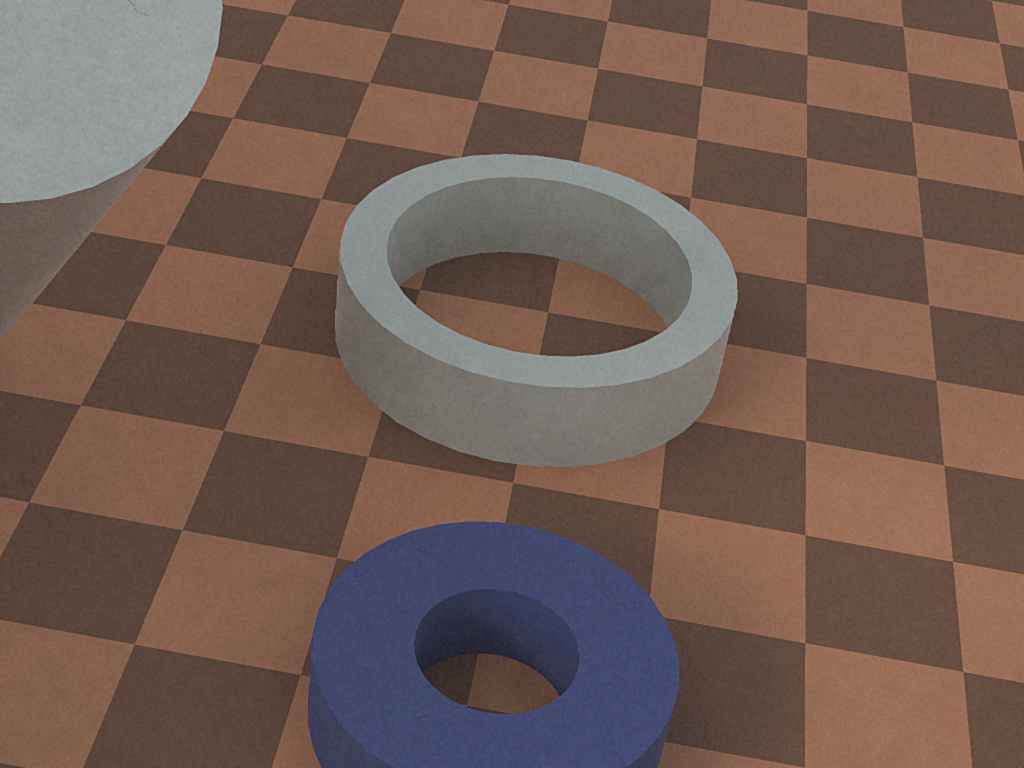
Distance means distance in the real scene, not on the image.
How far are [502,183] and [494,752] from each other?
18.7 cm

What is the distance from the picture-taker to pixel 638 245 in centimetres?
45.6

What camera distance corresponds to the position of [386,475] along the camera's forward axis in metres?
0.396

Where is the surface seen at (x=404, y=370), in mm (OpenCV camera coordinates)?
(-25, -3, 401)

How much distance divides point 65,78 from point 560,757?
0.502 feet

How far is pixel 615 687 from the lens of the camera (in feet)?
1.080

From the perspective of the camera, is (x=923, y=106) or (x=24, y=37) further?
(x=923, y=106)

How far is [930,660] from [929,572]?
27mm

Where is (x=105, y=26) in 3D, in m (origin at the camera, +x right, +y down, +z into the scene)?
(-0.055, -0.048, 0.235)

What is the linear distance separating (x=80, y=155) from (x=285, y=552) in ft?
0.521

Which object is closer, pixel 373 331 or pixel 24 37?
pixel 24 37

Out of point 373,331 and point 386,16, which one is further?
point 386,16

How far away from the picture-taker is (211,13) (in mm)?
243

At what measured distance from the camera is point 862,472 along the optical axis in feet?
1.368

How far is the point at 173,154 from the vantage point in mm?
490

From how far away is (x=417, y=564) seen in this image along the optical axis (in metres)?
0.348

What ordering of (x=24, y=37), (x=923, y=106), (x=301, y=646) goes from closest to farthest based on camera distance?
(x=24, y=37), (x=301, y=646), (x=923, y=106)

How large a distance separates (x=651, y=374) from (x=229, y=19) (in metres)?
0.230

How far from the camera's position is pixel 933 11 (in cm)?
62.1

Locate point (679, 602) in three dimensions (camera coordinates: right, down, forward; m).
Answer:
(0.036, 0.047, 0.376)

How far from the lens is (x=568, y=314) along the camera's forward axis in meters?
0.453

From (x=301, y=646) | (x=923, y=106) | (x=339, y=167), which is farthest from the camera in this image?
(x=923, y=106)

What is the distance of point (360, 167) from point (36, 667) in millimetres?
201
